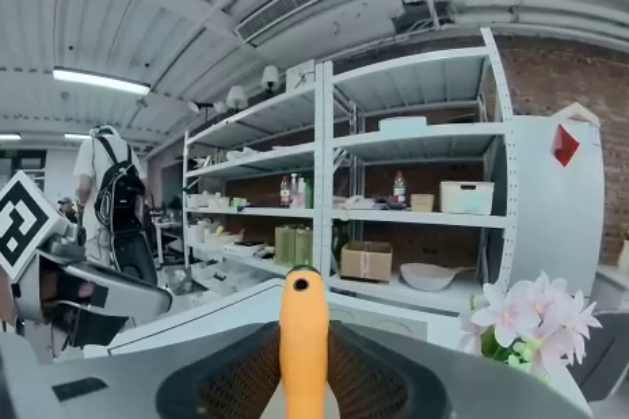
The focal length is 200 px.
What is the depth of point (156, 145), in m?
4.426
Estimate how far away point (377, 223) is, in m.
1.642
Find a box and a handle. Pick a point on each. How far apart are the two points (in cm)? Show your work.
Box: pixel (363, 261), depth ≈ 110.8 cm
Handle: pixel (304, 319), depth ≈ 10.0 cm
Offset in the image plane ≈ 37.2 cm
Depth offset = 110.8 - 10.0 = 100.8 cm
Total distance = √(offset in the image plane² + depth offset²) = √(37.2² + 100.8²) = 107.4 cm
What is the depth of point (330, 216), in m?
1.218
